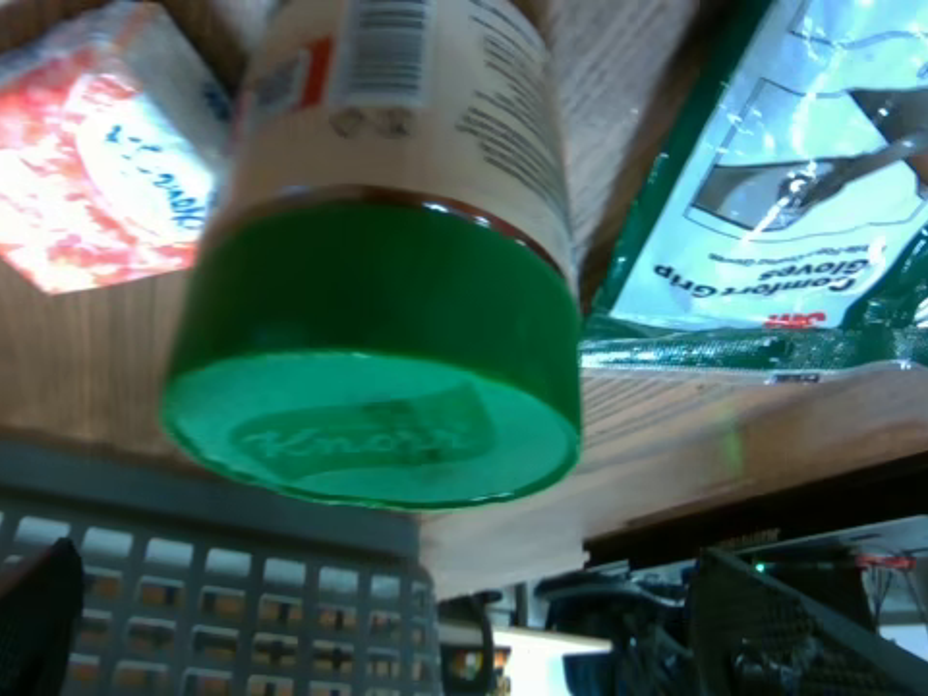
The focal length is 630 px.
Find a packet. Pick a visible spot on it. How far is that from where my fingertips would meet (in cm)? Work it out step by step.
Where the fingertips would meet: pixel (383, 576), depth: about 9.5 cm
Packet: pixel (62, 145), depth: about 12.8 cm
Ahead = object depth - fingertip depth = 12.8 - 9.5 = 3.3 cm
Right of the fingertips: about -6.6 cm
Down from the fingertips: about -7.6 cm
Straight-line distance = sqrt(ahead^2 + right^2 + down^2) = sqrt(3.3^2 + (-6.6)^2 + (-7.6)^2) = 10.6 cm
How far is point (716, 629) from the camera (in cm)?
8.6
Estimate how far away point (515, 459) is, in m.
0.098
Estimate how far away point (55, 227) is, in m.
0.152
